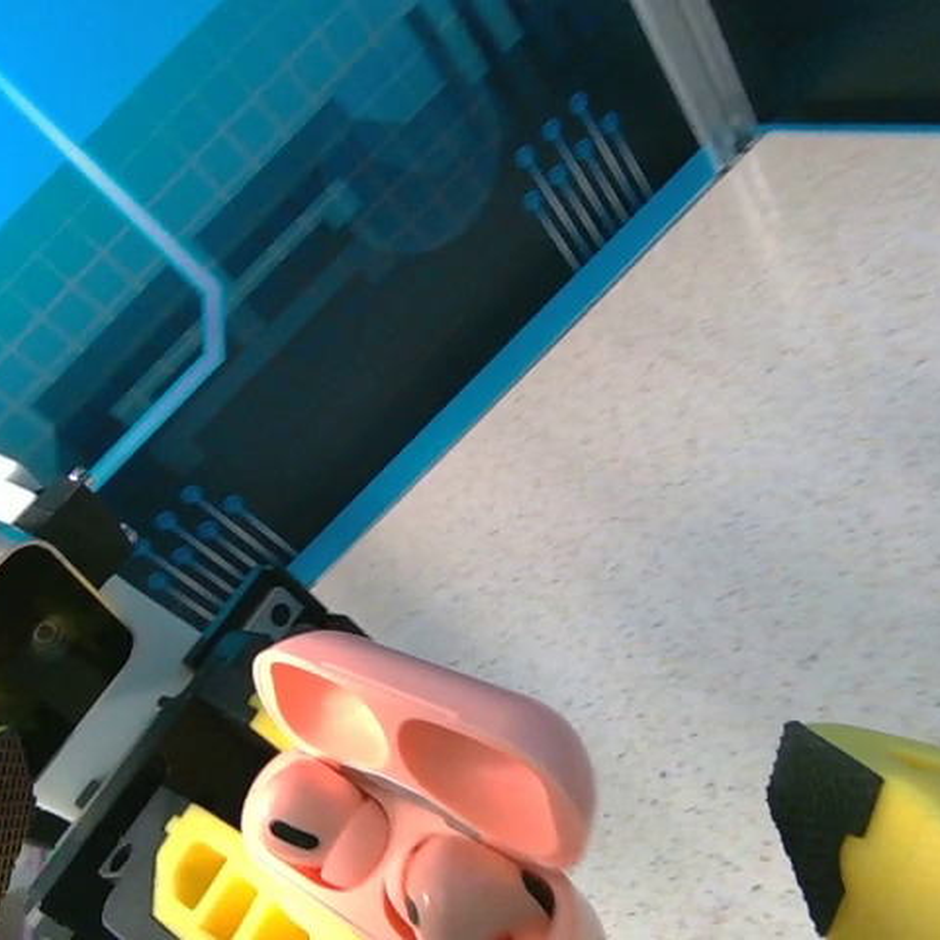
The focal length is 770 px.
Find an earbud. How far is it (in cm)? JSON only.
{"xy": [465, 892], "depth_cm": 9.5}
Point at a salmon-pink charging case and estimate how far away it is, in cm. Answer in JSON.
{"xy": [459, 754], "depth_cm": 10.7}
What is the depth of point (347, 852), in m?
0.11
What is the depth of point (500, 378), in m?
0.78
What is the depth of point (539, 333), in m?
0.79
